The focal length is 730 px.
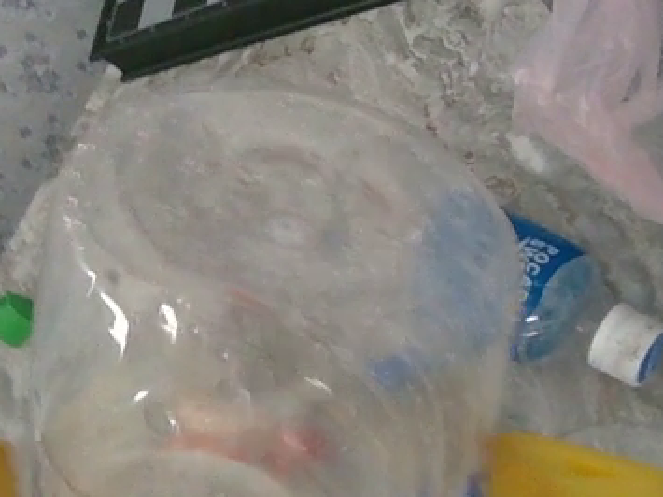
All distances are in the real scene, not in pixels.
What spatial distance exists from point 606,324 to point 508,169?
12.5 centimetres

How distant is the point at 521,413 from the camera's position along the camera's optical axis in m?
0.379

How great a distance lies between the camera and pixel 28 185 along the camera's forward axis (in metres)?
0.726

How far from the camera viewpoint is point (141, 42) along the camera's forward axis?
0.599 metres

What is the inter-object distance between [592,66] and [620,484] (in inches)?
2.68

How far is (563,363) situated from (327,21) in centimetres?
30.0

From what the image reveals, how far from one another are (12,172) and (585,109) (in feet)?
2.278

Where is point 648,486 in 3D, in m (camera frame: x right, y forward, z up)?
(0.032, 0.080, -0.024)

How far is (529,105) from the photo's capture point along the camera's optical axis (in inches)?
4.91

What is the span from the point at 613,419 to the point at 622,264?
0.074 metres

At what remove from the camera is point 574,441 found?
36.3 centimetres

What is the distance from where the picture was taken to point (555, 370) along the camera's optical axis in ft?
1.237

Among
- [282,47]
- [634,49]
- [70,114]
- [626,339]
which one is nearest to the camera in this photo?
[634,49]

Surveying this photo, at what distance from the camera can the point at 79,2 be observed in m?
0.693

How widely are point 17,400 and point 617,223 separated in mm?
475

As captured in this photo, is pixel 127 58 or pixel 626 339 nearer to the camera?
pixel 626 339

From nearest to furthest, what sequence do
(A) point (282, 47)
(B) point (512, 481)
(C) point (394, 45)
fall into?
(B) point (512, 481)
(C) point (394, 45)
(A) point (282, 47)

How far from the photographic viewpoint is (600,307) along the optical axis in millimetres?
337

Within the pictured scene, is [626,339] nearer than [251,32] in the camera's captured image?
Yes

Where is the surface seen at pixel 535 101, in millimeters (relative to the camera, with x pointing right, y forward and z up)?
(33, 123, 24)

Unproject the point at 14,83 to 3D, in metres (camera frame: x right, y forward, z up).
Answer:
(-0.311, 0.675, 0.161)

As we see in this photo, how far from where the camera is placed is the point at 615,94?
121 mm
